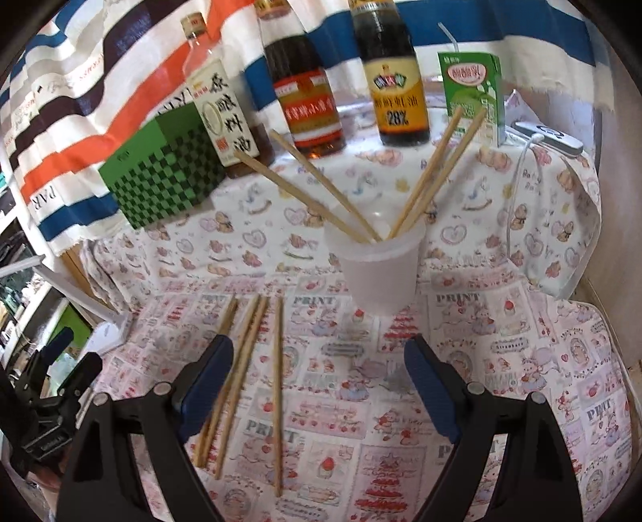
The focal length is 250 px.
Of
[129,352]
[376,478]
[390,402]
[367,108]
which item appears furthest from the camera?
[129,352]

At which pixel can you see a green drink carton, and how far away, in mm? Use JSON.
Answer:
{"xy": [474, 92], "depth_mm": 166}

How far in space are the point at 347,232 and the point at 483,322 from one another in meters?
0.172

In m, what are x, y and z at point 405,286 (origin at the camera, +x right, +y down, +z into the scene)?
(0.085, 0.015, 0.234)

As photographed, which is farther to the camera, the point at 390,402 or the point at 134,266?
the point at 134,266

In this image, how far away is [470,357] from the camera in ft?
0.623

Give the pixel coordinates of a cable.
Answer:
[518, 172]

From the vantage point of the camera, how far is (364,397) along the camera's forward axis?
0.644 ft

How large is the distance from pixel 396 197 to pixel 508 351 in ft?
0.661

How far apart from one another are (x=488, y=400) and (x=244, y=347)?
0.860ft

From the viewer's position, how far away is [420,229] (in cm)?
19.7

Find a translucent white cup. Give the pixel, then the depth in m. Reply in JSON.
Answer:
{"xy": [379, 269], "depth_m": 0.207}

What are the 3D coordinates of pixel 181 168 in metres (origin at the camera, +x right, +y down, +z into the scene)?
(-0.162, -0.122, 0.240)

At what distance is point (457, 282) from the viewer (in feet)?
0.852

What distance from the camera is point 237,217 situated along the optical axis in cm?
30.8

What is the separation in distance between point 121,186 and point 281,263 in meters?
0.282

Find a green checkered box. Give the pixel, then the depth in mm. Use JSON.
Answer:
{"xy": [165, 181], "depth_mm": 252}

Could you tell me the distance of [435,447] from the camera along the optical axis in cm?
14.2

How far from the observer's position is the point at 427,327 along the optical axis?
0.231m

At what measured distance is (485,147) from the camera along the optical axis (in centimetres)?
19.1

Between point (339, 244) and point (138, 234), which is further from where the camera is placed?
point (138, 234)
